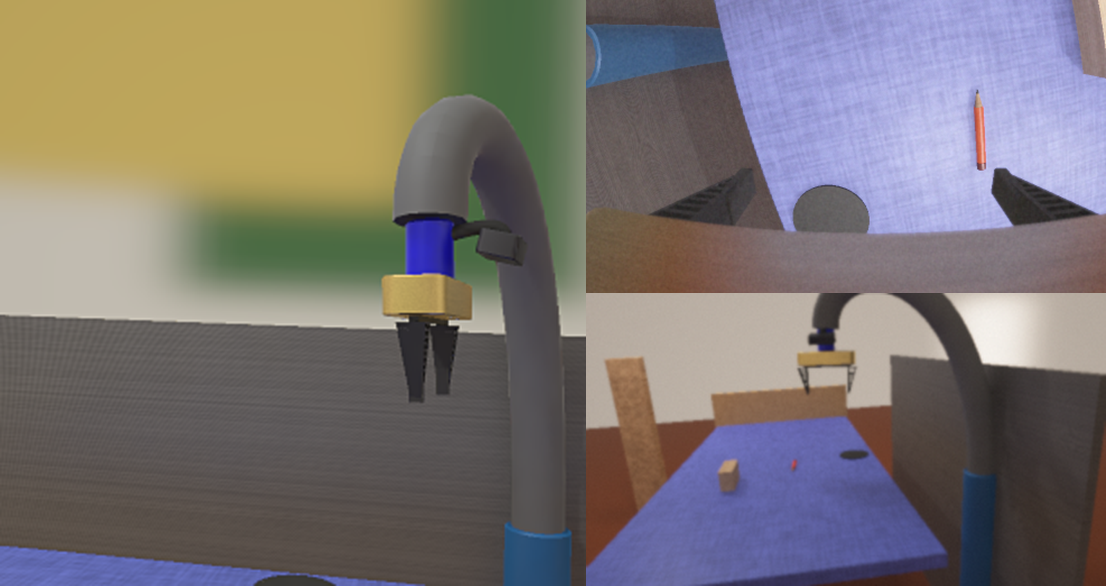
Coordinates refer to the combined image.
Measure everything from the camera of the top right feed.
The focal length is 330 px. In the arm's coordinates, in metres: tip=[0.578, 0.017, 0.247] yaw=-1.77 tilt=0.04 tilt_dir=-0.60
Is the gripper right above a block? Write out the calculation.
Block: at (1101, 32)
Spot straight below the gripper: (870, 97)
Offset right in the picture: about 0.259 m
Offset up in the picture: about 0.085 m
Picture right, in the arm's axes = (cos(yaw), sin(yaw)) = (cos(-1.77), sin(-1.77)) = (-0.198, -0.980)
Picture up, in the arm's axes = (-sin(yaw), cos(yaw)) = (0.980, -0.198)
Move = offset right * picture right + offset up * picture up = 0.259 * (-0.198, -0.980) + 0.085 * (0.980, -0.198) = (0.032, -0.271) m
Target = tip + move = (0.578, 0.017) + (0.032, -0.271) = (0.610, -0.254) m
Length of the move = sqrt(0.032^2 + (-0.271)^2) = 0.273 m
Lined up (within 0.02 m)? 0.273 >= 0.02, so no
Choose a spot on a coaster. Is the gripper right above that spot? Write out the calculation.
Coaster: at (830, 211)
Spot straight below the gripper: (870, 97)
Offset right in the picture: about -0.049 m
Offset up in the picture: about -0.141 m
Picture right, in the arm's axes = (cos(yaw), sin(yaw)) = (cos(-1.77), sin(-1.77)) = (-0.198, -0.980)
Picture up, in the arm's axes = (-sin(yaw), cos(yaw)) = (0.980, -0.198)
Move = offset right * picture right + offset up * picture up = -0.049 * (-0.198, -0.980) + (-0.141) * (0.980, -0.198) = (-0.128, 0.076) m
Target = tip + move = (0.578, 0.017) + (-0.128, 0.076) = (0.450, 0.093) m
Length of the move = sqrt((-0.128)^2 + 0.076^2) = 0.149 m
Lined up (within 0.02 m)? 0.149 >= 0.02, so no
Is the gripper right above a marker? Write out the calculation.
Marker: at (979, 133)
Spot straight below the gripper: (870, 97)
Offset right in the picture: about 0.125 m
Offset up in the picture: about -0.040 m
Picture right, in the arm's axes = (cos(yaw), sin(yaw)) = (cos(-1.77), sin(-1.77)) = (-0.198, -0.980)
Picture up, in the arm's axes = (-sin(yaw), cos(yaw)) = (0.980, -0.198)
Move = offset right * picture right + offset up * picture up = 0.125 * (-0.198, -0.980) + (-0.040) * (0.980, -0.198) = (-0.064, -0.115) m
Target = tip + move = (0.578, 0.017) + (-0.064, -0.115) = (0.514, -0.098) m
Length of the move = sqrt((-0.064)^2 + (-0.115)^2) = 0.132 m
Lined up (within 0.02 m)? 0.132 >= 0.02, so no
